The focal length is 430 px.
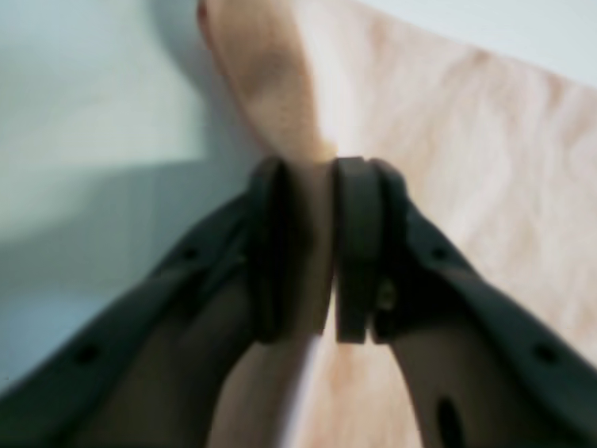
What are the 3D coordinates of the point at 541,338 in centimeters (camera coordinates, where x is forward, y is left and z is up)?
(6.3, -3.6, -1.7)

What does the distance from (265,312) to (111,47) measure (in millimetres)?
79

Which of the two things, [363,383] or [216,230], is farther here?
[363,383]

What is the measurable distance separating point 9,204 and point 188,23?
0.064 m

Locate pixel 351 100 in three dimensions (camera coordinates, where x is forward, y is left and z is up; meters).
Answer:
(0.127, -0.016, 0.037)

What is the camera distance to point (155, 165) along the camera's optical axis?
0.112m

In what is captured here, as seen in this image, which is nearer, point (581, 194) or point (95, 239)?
point (95, 239)

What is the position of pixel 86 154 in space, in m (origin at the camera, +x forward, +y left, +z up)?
(0.109, 0.052, 0.017)

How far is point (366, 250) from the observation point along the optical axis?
0.278 ft

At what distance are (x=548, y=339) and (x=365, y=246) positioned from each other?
3.5 centimetres

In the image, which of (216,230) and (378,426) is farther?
(378,426)

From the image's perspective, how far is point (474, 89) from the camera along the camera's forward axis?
0.455 feet

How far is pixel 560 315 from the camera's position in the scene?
143 millimetres

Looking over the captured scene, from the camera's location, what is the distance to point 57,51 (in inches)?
4.30

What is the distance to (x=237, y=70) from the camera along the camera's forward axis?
113mm

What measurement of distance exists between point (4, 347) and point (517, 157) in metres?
0.156

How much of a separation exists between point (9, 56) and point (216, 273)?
0.079 meters

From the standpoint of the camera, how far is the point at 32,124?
0.349 feet

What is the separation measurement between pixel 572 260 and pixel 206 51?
0.453 ft

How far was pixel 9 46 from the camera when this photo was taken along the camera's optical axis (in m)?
0.107

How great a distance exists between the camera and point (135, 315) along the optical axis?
2.69 inches
